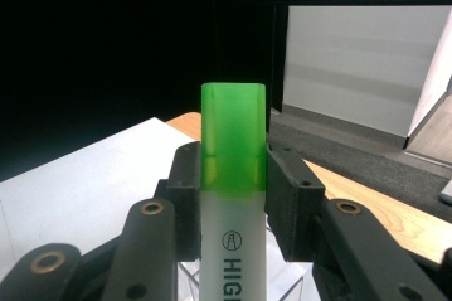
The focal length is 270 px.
[INFO] the bright green cap depth estimate: 9.3 centimetres
[INFO] object width the bright green cap: 2.2 centimetres
[INFO] the bright green cap measured length: 3.9 centimetres
